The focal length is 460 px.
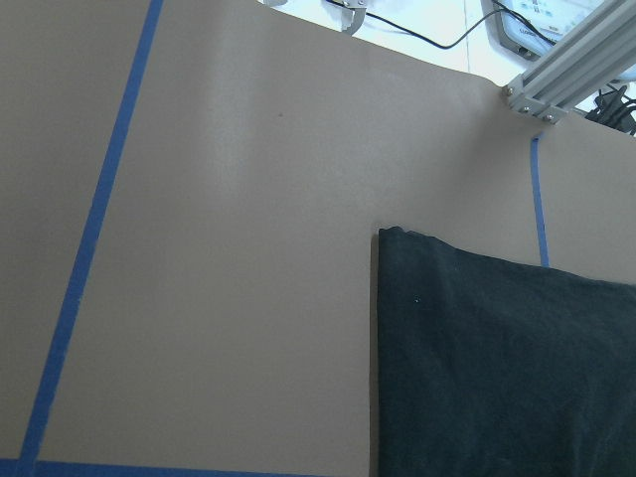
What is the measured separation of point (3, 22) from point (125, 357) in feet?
0.882

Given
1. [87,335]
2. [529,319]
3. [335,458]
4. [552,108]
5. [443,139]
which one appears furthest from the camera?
[552,108]

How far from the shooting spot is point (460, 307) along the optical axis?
395 mm

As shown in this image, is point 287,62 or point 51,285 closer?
point 51,285

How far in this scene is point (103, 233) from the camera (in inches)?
12.62

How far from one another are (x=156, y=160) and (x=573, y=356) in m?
0.397

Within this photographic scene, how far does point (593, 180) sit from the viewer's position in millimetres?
519

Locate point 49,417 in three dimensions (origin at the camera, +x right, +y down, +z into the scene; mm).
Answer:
(-161, 106, 275)

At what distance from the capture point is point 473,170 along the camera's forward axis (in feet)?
1.515

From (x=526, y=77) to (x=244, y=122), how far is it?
303 mm

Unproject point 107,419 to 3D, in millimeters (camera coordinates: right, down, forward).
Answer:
(-130, 110, 285)

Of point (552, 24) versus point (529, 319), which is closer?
point (529, 319)

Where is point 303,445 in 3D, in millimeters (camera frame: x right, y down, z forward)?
(-10, 141, 320)

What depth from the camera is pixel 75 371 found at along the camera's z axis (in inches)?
11.33

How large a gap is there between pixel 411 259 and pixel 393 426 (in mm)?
135

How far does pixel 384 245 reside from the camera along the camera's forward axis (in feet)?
1.286

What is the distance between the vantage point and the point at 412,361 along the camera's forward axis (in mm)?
363

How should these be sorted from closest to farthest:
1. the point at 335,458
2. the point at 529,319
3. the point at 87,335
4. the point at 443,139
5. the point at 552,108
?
the point at 87,335 → the point at 335,458 → the point at 529,319 → the point at 443,139 → the point at 552,108

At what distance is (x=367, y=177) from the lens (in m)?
0.415

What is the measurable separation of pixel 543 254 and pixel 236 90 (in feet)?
1.085

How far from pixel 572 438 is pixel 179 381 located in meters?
0.326

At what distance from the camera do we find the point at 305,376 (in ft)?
1.103

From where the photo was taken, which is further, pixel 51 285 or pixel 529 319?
pixel 529 319
